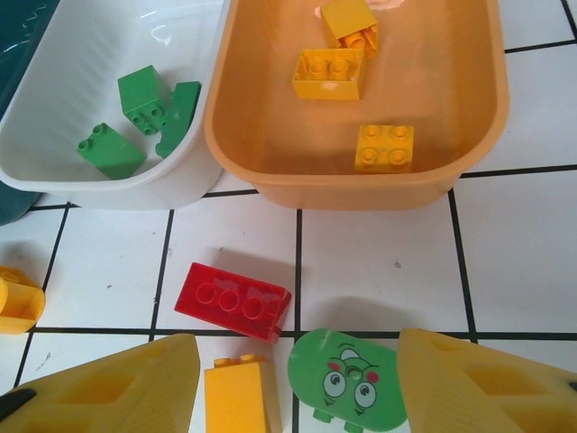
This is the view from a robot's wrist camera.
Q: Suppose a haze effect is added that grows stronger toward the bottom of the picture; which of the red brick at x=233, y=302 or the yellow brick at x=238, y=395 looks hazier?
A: the yellow brick
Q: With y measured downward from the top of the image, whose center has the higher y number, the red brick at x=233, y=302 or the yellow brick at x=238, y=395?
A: the yellow brick
